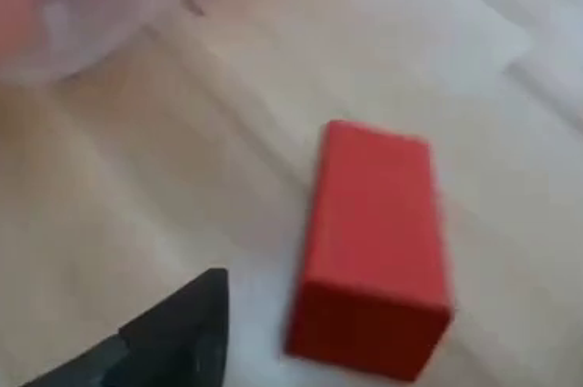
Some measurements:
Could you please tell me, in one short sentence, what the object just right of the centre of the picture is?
It is a red rectangular block.
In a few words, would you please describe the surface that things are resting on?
A pale, wood-like surface
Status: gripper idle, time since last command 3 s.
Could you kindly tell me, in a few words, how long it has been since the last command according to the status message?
3 seconds
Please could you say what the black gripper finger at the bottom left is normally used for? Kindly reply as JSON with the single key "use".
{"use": "grasping and holding objects"}
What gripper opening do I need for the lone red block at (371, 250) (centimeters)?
3.0 cm.
